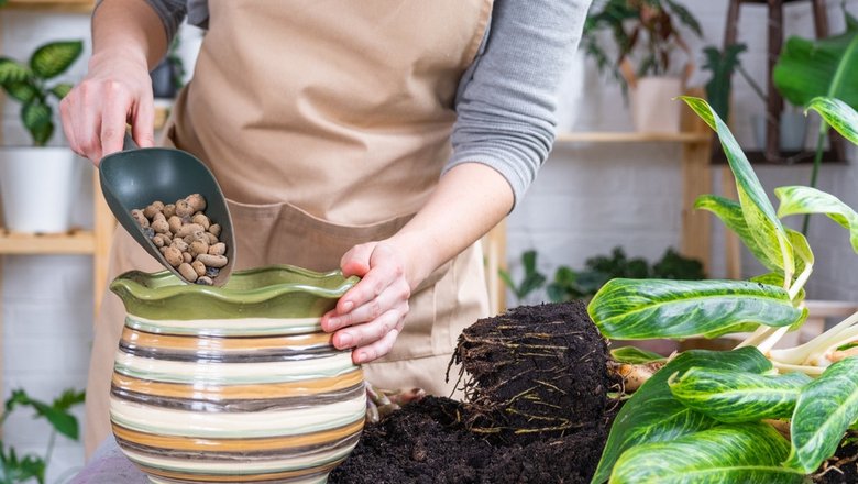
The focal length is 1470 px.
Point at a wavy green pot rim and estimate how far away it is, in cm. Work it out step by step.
Position in the image: (233, 295)
Endpoints: (112, 290), (359, 279)
Apparent span = sqrt((359 - 112)^2 + (290 - 279)^2) = 247 px
Real span: about 17.0 cm
Distance = focal length * real span / apparent span = 1470 * 17.0 / 247 = 101.2 cm
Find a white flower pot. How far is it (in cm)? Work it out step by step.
Position in the image: (656, 105)
Endpoints: (653, 132), (659, 77)
Apparent span = sqrt((659 - 653)^2 + (132 - 77)^2) = 55 px
Real span: about 11.1 cm
Distance = focal length * real span / apparent span = 1470 * 11.1 / 55 = 296.7 cm
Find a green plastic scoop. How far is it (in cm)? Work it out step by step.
Position in the image: (166, 187)
Endpoints: (105, 156), (234, 241)
Apparent span = sqrt((234 - 105)^2 + (241 - 156)^2) = 154 px
Real span: about 13.1 cm
Distance = focal length * real span / apparent span = 1470 * 13.1 / 154 = 125.0 cm
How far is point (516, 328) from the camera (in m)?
1.13
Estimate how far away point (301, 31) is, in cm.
150.6
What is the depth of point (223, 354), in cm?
100.3
